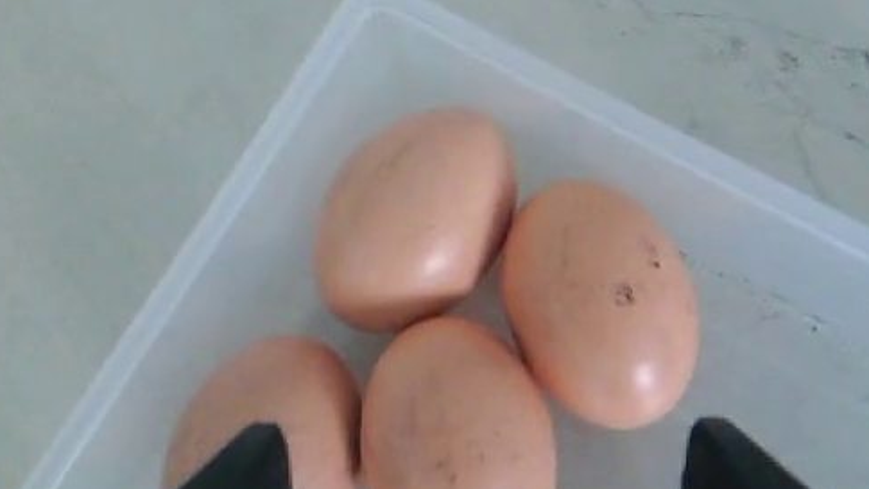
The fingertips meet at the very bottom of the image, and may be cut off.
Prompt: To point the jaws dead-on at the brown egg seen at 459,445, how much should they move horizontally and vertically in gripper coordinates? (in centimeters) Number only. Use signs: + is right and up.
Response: (-0.5, -2.8)

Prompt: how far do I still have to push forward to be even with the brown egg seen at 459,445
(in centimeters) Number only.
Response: 5.2

